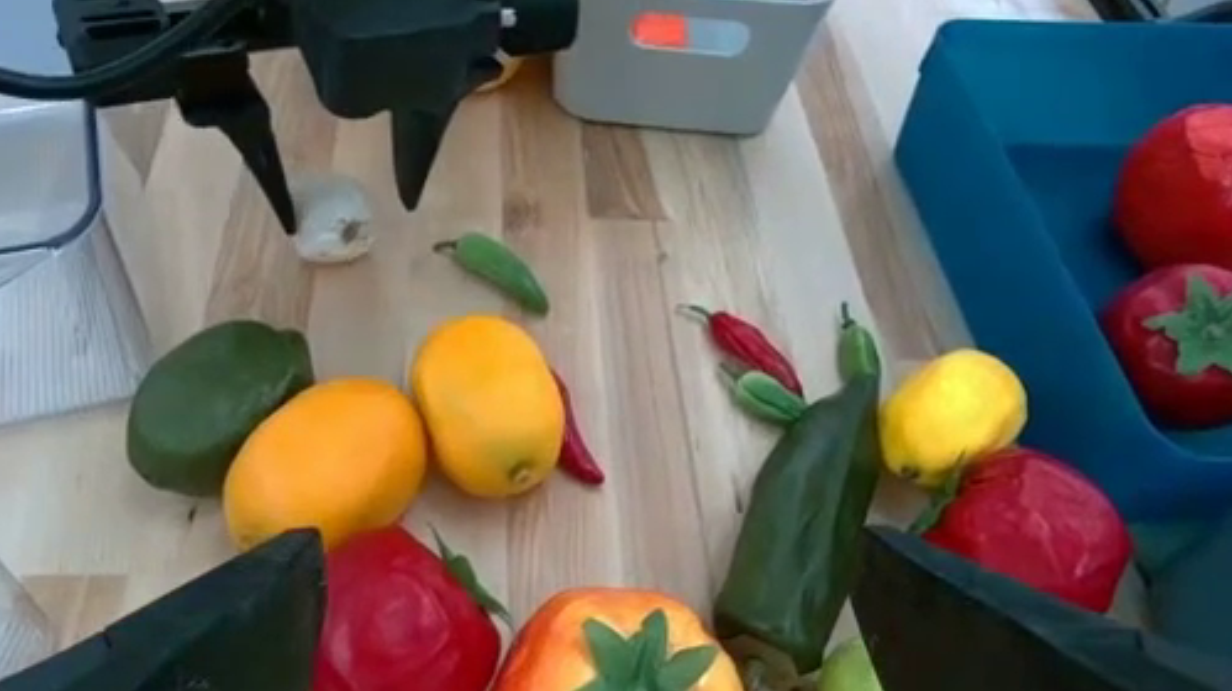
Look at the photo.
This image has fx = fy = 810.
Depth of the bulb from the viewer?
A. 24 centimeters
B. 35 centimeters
B
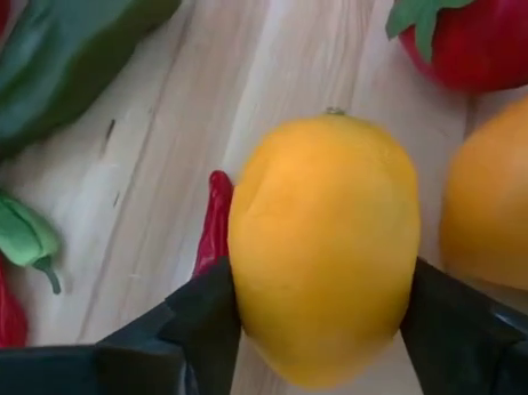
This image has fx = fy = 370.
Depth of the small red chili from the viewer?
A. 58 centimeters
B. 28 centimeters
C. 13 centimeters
C
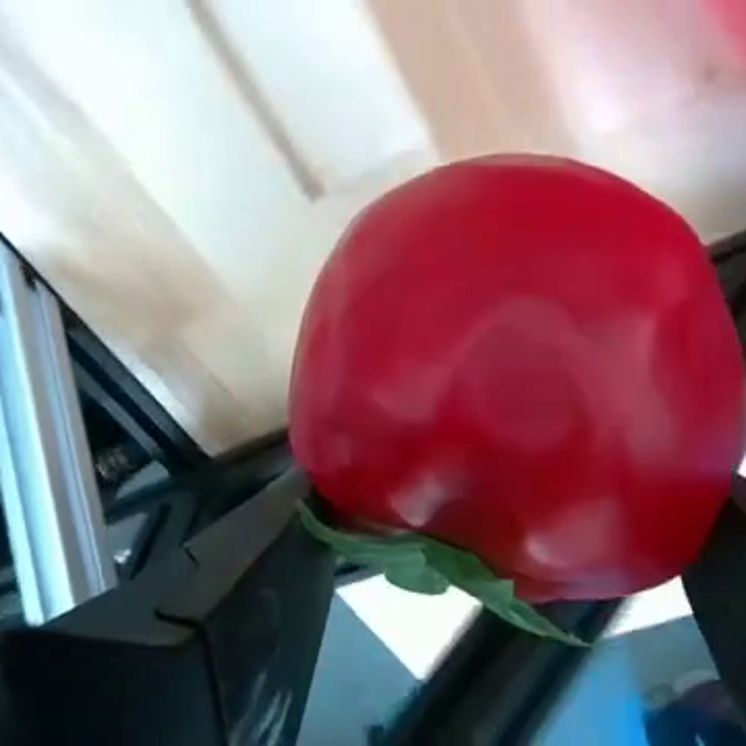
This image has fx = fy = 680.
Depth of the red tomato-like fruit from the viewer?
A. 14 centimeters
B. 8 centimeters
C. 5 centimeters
B
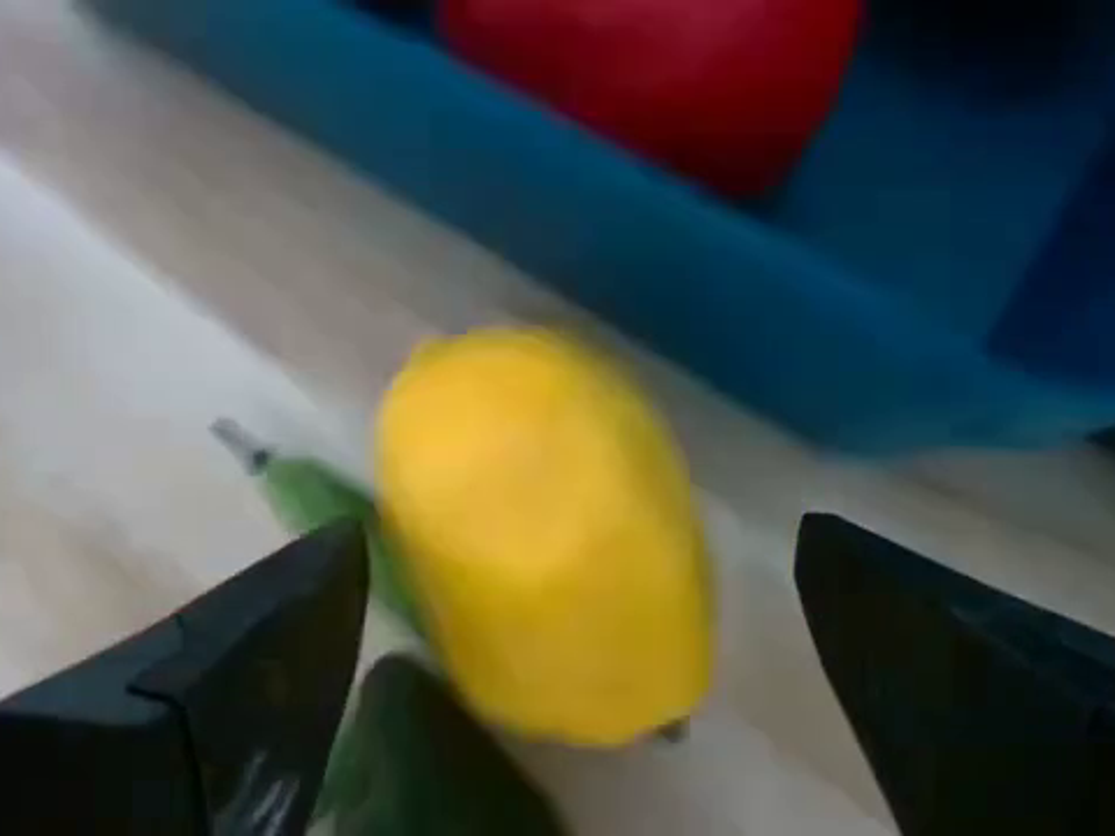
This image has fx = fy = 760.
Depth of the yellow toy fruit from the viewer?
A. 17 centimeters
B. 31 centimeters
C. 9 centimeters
C
